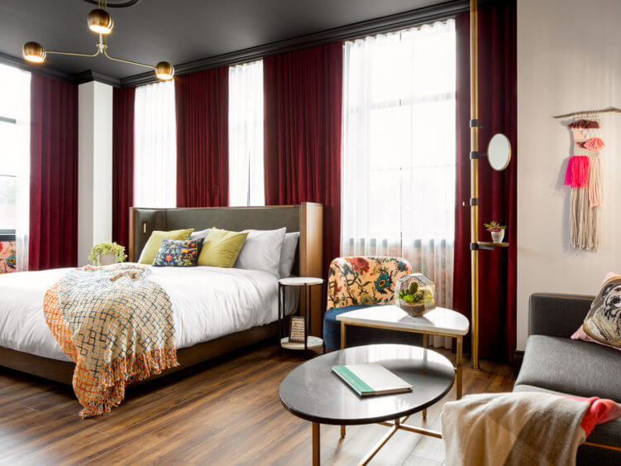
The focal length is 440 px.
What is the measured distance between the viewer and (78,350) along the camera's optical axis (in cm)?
239

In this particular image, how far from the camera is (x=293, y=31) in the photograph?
4.06 m

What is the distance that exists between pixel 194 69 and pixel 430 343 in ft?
12.6

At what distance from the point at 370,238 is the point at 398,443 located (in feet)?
6.86

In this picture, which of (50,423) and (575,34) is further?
(575,34)

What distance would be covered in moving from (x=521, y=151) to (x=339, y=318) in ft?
5.80

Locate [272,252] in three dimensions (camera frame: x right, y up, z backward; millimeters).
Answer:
(-329, -176, -3890)

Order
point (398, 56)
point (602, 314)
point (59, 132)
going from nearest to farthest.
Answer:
point (602, 314)
point (398, 56)
point (59, 132)

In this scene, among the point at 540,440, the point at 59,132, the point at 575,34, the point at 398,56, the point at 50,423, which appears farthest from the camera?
the point at 59,132

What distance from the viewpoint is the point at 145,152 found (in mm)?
5379

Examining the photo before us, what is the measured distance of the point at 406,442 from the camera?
2.02 metres

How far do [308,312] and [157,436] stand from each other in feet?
6.29

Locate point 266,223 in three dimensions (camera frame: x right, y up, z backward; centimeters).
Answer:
(-42, 9, -427)

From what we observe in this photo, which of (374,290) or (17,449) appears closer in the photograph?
(17,449)

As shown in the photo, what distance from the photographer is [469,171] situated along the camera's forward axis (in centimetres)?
340

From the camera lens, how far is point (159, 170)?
5287 millimetres

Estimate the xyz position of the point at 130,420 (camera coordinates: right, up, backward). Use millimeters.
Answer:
(-934, -975, -2347)

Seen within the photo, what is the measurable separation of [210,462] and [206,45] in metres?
3.87

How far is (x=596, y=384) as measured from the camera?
1.56 meters

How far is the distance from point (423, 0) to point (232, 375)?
320 cm

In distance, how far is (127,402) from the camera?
2578 mm

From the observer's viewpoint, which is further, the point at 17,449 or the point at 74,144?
the point at 74,144

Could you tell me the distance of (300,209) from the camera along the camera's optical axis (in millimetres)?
3965
